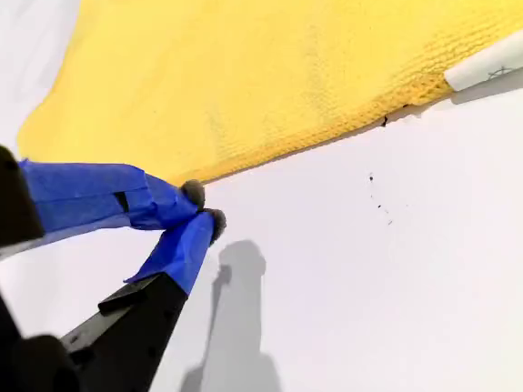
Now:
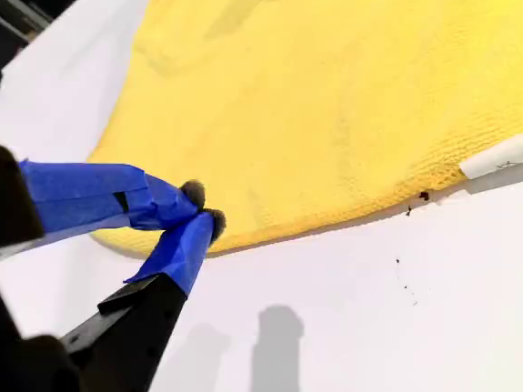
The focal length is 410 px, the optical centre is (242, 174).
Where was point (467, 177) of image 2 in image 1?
[454, 89]
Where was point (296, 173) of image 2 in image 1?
[261, 95]
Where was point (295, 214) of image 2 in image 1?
[259, 141]
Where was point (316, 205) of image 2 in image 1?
[282, 129]
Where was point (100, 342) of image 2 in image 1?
on the gripper
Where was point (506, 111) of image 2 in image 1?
[502, 1]
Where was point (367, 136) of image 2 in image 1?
[340, 46]
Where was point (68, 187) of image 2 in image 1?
on the gripper
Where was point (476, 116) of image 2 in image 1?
[467, 11]
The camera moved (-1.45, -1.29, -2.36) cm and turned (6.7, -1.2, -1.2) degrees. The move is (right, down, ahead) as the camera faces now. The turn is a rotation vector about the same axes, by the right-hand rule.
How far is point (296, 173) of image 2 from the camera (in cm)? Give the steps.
Same point in image 1: (261, 95)
Lens distortion: small
With the camera's turn undone = (261, 95) rotated by (-6.7, 1.2, 1.2) degrees = (270, 144)
Disparity in y = 144 - 173 = -29 px
Pixels from centre = 144 - 174 = -30 px
Depth = (focal length * move down - pixels from centre * move ahead) / disparity = (410 * (-1.29) - (-30) * (-2.36)) / (-29) = (-528.9 - 70.8) / (-29) = -599.7 / (-29) = 20.7 cm
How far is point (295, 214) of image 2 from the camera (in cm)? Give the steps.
Same point in image 1: (259, 141)
Lens distortion: small
With the camera's turn undone = (259, 141) rotated by (-6.7, 1.2, 1.2) degrees = (268, 189)
Disparity in x = 268 - 295 = -27 px
Pixels from centre = 268 - 242 = 26 px
Depth = (focal length * move right - pixels from centre * move ahead) / disparity = (410 * (-1.45) - 26 * (-2.36)) / (-27) = (-594.5 - (-61.36)) / (-27) = -533.14 / (-27) = 19.7 cm
